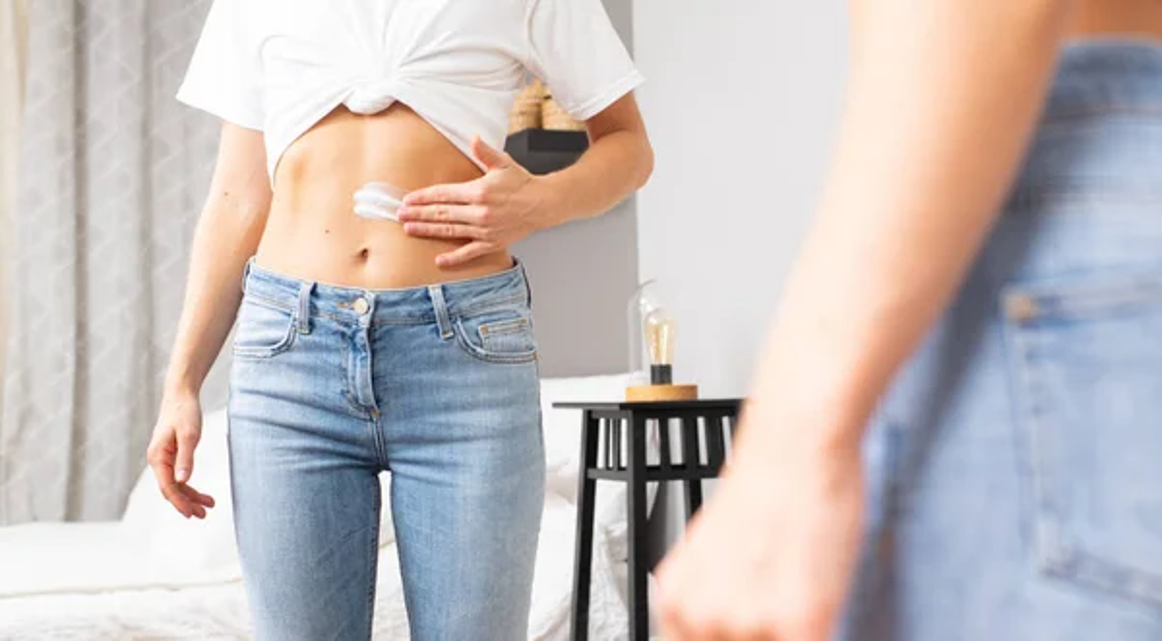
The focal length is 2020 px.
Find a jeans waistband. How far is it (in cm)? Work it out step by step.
Pixel: (388, 299)
Edge pixels: (246, 295), (529, 299)
Size in pixels = sqrt((529 - 246)^2 + (299 - 295)^2) = 283 px
Real size: about 30.3 cm
Distance from the camera = focal length * real size / size in pixels = 2020 * 30.3 / 283 = 216.3 cm
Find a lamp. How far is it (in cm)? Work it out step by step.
Pixel: (653, 347)
Edge pixels: (647, 281), (659, 399)
Size in pixels = sqrt((659 - 647)^2 + (399 - 281)^2) = 119 px
Real size: about 24.0 cm
Distance from the camera = focal length * real size / size in pixels = 2020 * 24.0 / 119 = 407.4 cm
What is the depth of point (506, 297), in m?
2.217
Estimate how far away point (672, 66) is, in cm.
454.4
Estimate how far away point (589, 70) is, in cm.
238.7
